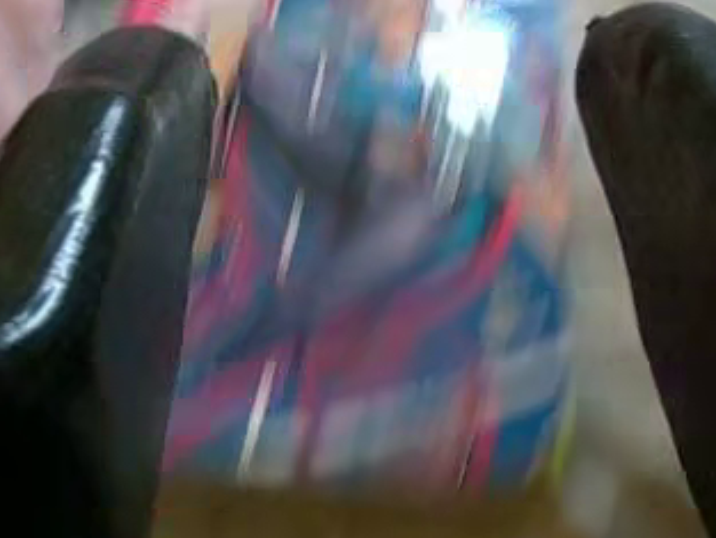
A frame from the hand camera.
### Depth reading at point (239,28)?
Approximately 29.6cm.

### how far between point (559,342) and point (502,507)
Approximately 4.1cm.

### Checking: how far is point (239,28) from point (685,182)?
Approximately 24.2cm.

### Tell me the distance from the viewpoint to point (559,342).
Approximately 22.5cm.

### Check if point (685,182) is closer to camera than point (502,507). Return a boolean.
True

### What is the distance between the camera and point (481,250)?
Approximately 24.1cm.

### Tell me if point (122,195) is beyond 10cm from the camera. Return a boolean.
False

